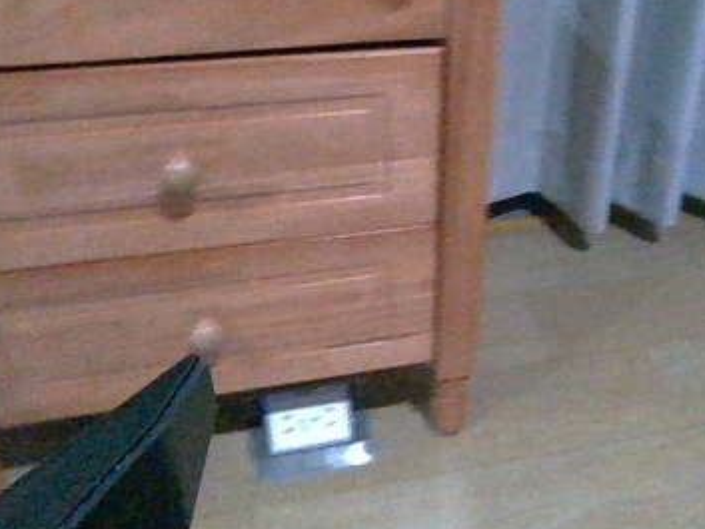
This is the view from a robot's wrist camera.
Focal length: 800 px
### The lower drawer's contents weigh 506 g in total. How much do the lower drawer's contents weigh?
506 g

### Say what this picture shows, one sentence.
A slightly blurry view of a wooden drawer unit on a light floor, with a see-through item lying by its base and curtains off to the right.

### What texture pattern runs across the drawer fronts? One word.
Woodgrain

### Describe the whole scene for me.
A wooden piece of furniture with drawers and round knobs stands on a pale floor, with light curtains hanging to its right. A clear item with a white, dark-marked panel lies on the floor at its base. A dark gripper part pokes in from the lower left.

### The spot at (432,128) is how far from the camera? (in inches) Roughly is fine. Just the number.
22

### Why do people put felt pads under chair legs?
To keep the legs from scratching the floor and to cut down on noise.

